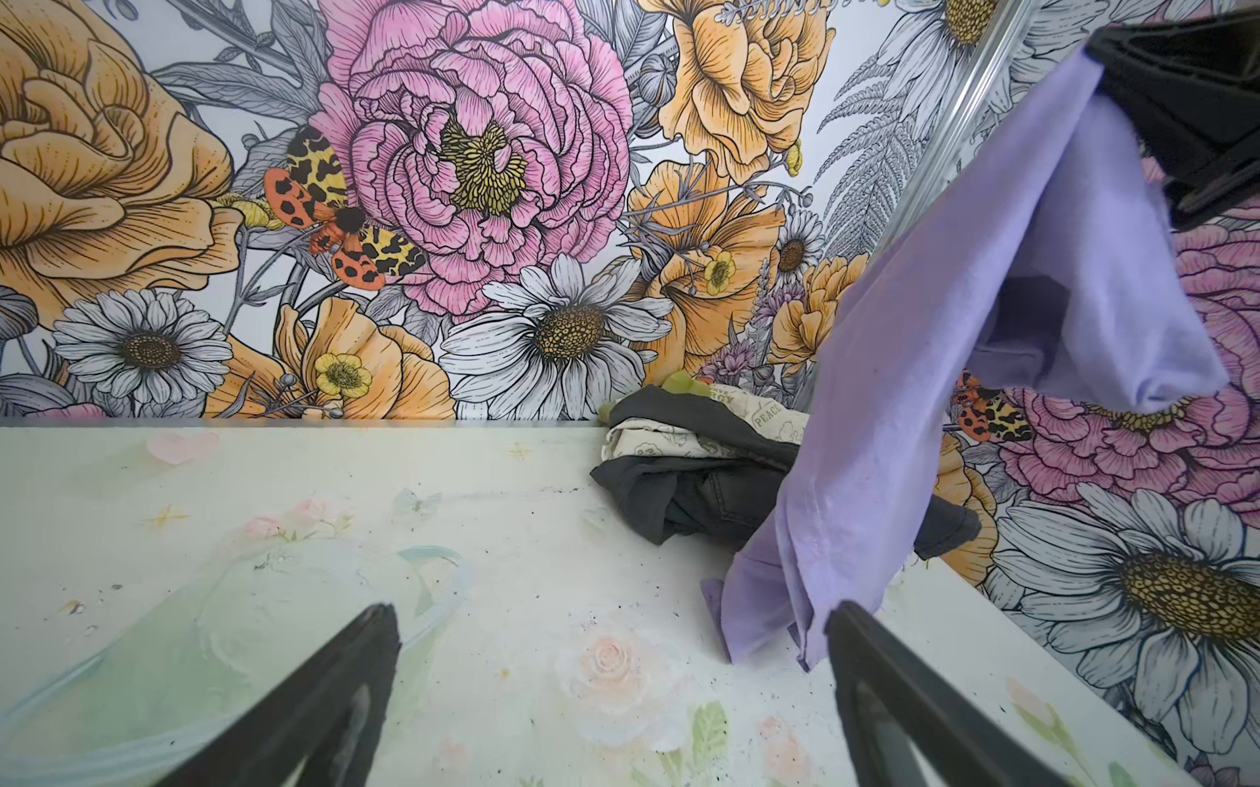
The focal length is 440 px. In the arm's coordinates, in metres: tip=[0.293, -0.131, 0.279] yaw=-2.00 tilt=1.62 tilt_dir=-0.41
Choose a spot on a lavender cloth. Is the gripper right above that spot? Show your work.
Lavender cloth: pixel (1030, 274)
Where the gripper would land: below the picture
Error right in the picture ≈ 0.221 m
Error up in the picture ≈ 0.186 m
Picture right, in the arm's axes = (cos(yaw), sin(yaw)) = (cos(-2.00), sin(-2.00)) = (-0.416, -0.909)
Picture up, in the arm's axes = (-sin(yaw), cos(yaw)) = (0.909, -0.416)
Move = error right × picture right + error up × picture up = 0.221 × (-0.416, -0.909) + 0.186 × (0.909, -0.416) = (0.077, -0.278) m
Target = tip + move = (0.293, -0.131) + (0.077, -0.278) = (0.370, -0.409) m
Length of the move = √(0.077² + (-0.278)²) = 0.288 m
Lined up (within 0.02 m)? 0.288 ≥ 0.02, so no
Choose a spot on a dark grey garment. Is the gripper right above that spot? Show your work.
Dark grey garment: pixel (684, 496)
Where the gripper would land: below the picture
Error right in the picture ≈ 0.153 m
Error up in the picture ≈ 0.361 m
Picture right, in the arm's axes = (cos(yaw), sin(yaw)) = (cos(-2.00), sin(-2.00)) = (-0.416, -0.909)
Picture up, in the arm's axes = (-sin(yaw), cos(yaw)) = (0.909, -0.416)
Move = error right × picture right + error up × picture up = 0.153 × (-0.416, -0.909) + 0.361 × (0.909, -0.416) = (0.265, -0.289) m
Target = tip + move = (0.293, -0.131) + (0.265, -0.289) = (0.558, -0.420) m
Length of the move = √(0.265² + (-0.289)²) = 0.392 m
Lined up (within 0.02 m)? 0.392 ≥ 0.02, so no
